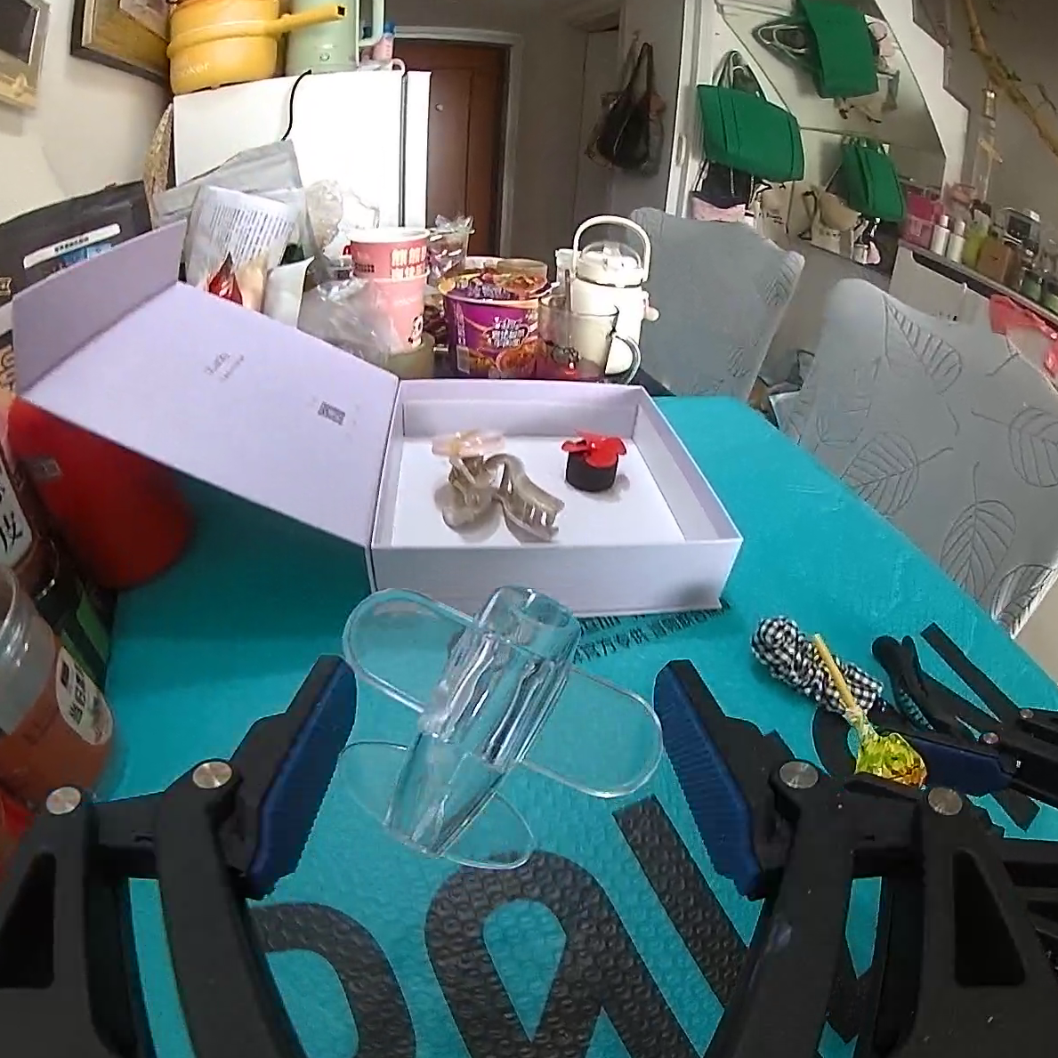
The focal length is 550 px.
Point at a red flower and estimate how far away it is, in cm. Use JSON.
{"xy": [602, 451], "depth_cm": 43.0}
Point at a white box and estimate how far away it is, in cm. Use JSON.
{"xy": [188, 378], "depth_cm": 29.5}
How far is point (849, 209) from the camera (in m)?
1.774
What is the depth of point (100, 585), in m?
0.314
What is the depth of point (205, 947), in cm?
4.1
